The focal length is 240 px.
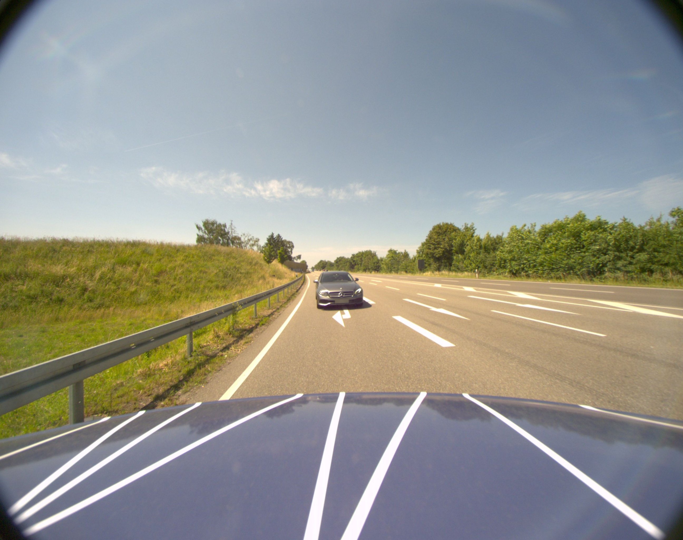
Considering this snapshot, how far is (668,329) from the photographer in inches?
226

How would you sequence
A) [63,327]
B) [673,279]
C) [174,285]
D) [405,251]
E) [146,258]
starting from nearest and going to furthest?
[673,279] → [63,327] → [174,285] → [146,258] → [405,251]

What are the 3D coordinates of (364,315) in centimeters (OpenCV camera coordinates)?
(78, 152, 859)

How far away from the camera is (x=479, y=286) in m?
18.1

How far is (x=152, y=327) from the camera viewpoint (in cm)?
1550

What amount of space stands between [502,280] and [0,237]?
4677cm

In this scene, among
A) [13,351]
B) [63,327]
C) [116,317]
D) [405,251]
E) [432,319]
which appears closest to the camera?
[432,319]

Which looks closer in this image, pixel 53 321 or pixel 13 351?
pixel 13 351

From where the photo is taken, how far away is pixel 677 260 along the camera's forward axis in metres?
14.9

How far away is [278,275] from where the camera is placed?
1656 inches

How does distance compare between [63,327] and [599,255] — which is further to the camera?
[599,255]

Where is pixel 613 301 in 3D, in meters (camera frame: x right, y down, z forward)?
(10.99, 1.18, 9.74)

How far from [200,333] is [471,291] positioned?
49.2 feet

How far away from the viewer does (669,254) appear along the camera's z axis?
1485 centimetres

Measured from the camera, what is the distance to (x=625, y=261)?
17.0 metres

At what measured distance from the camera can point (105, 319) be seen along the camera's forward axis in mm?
18264

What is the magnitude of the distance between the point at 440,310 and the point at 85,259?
31.3 meters

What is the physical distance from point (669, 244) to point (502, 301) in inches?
598

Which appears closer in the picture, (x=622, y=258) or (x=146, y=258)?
(x=622, y=258)

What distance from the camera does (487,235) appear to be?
1269 inches

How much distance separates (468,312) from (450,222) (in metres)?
36.1

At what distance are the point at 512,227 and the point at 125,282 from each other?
4306 cm

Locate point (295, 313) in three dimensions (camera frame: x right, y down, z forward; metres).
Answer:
(-1.88, 1.60, 9.44)
